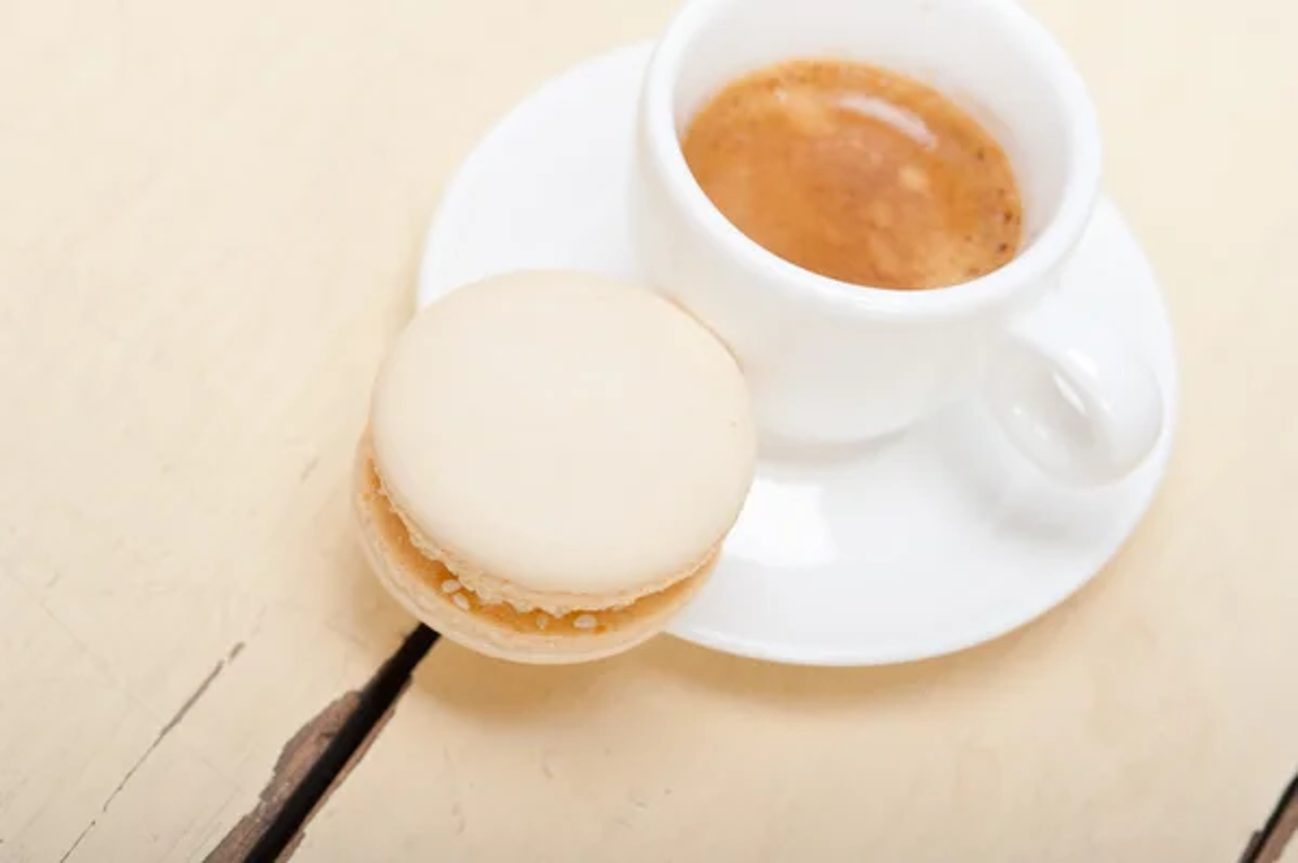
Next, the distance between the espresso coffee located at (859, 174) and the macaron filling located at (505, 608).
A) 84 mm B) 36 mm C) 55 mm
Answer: A) 84 mm
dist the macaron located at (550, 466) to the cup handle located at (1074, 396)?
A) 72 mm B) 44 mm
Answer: A) 72 mm
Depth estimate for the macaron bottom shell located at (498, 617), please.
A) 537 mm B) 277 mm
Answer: B) 277 mm
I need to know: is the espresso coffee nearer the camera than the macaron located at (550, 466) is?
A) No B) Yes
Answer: A) No
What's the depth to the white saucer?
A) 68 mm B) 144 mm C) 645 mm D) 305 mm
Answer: D) 305 mm
